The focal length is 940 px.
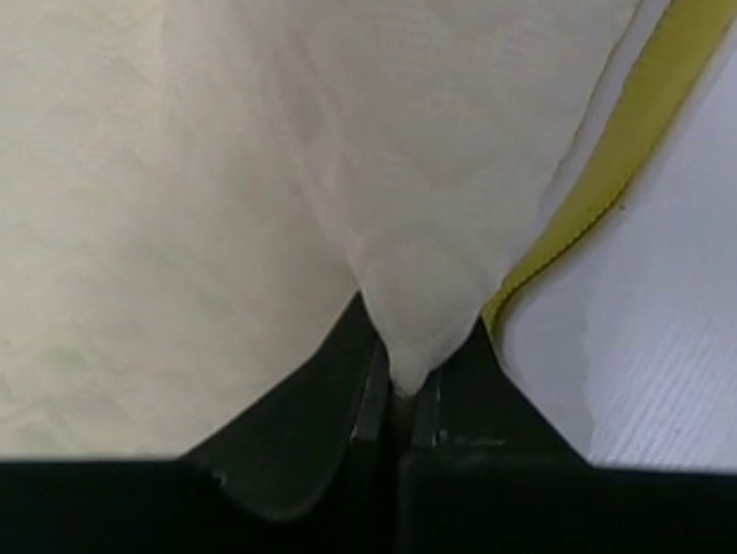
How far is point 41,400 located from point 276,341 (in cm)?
10.4

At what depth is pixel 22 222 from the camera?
23.8cm

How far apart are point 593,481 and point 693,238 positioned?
11.95 inches

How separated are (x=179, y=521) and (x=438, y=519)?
0.012 metres

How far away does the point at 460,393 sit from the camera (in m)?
0.098

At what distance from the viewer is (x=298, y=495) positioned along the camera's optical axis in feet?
0.235

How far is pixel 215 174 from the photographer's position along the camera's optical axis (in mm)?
161

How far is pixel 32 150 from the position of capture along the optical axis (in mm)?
236

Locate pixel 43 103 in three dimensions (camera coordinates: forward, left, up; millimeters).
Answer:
(233, 79, 43)

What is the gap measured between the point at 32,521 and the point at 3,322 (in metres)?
0.222

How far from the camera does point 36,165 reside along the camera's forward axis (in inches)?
9.30

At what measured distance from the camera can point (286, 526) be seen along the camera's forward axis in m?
0.053

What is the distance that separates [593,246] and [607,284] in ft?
0.047

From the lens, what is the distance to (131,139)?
0.542ft

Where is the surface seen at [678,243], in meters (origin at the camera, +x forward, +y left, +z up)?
(0.318, -0.108, 0.012)

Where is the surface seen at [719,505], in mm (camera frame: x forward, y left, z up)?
(33, -12, -8)

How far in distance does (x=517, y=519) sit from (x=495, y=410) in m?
0.061

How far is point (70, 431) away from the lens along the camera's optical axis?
24.3cm
